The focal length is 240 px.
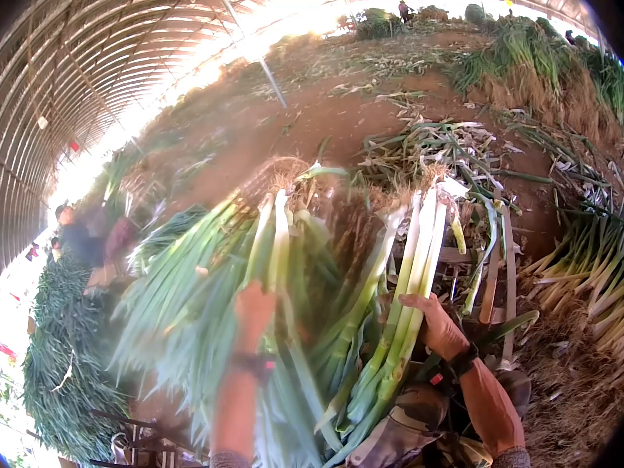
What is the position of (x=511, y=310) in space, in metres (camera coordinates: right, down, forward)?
(0.517, 0.188, 0.434)

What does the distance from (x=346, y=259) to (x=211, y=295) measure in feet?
1.265

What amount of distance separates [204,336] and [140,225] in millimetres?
2146

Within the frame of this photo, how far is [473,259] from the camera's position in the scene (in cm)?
56.6

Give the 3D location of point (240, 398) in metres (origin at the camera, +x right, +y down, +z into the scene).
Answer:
(-0.106, 0.250, 0.291)

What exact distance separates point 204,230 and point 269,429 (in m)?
0.559

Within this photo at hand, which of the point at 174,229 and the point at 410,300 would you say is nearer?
the point at 410,300

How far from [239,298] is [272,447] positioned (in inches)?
14.45

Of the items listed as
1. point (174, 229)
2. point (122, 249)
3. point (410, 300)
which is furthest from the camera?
point (122, 249)

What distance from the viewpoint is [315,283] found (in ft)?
2.124

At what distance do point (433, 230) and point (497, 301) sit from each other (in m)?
0.560

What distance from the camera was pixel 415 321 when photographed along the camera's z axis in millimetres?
368

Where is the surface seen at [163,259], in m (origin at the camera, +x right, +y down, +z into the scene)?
(-0.421, 0.068, 0.590)

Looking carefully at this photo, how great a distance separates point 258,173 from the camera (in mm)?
786

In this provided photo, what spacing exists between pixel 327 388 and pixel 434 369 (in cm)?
21.4

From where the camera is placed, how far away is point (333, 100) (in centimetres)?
200.7

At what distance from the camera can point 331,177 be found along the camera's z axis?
2.531 ft

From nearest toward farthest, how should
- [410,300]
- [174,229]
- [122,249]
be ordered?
1. [410,300]
2. [174,229]
3. [122,249]

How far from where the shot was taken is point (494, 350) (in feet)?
1.900

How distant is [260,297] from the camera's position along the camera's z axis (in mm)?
454

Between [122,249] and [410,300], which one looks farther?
[122,249]

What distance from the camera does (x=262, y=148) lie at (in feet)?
6.239
